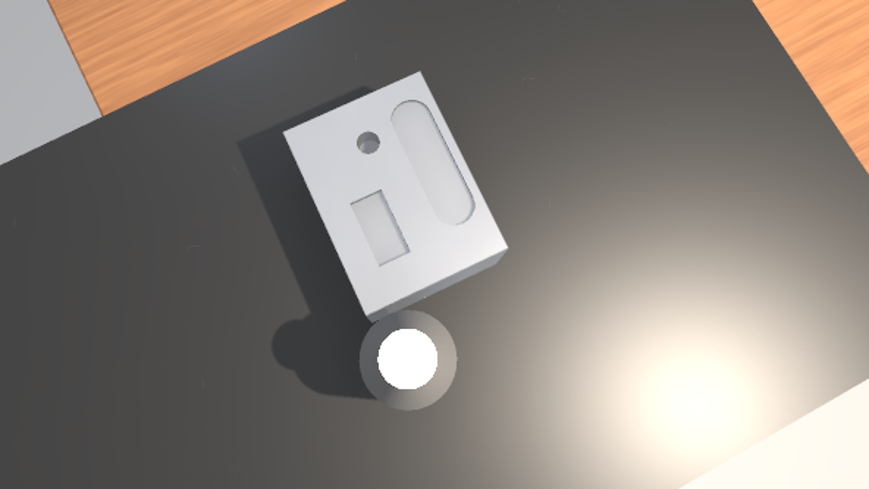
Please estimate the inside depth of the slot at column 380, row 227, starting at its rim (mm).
Roughly 6 millimeters.
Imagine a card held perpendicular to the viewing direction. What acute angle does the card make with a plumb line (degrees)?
Roughly 82°.
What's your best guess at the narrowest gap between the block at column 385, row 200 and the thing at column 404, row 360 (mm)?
Roughly 6 millimeters.
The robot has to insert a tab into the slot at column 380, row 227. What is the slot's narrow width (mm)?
Roughly 21 millimeters.
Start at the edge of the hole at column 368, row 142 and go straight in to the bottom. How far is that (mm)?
Roughly 20 millimeters.
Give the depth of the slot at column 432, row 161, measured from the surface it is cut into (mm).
Roughly 4 millimeters.
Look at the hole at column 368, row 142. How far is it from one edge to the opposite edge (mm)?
Roughly 14 millimeters.
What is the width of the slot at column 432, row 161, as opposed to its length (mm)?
Roughly 25 millimeters.
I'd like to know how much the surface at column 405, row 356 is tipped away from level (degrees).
Roughly 0°.
